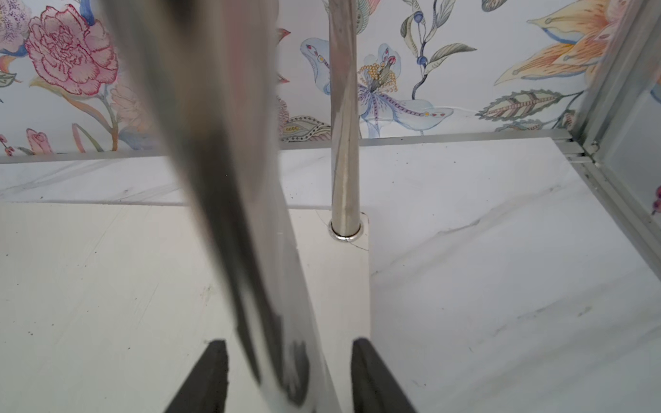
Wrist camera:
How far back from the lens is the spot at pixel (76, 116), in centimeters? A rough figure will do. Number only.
51
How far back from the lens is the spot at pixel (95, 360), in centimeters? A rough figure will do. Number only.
23
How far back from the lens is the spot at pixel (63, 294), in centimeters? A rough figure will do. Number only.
27
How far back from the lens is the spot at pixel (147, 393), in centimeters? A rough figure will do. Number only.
22
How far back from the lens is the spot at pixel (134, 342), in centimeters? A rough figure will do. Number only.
24
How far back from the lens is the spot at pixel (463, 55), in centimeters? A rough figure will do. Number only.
45
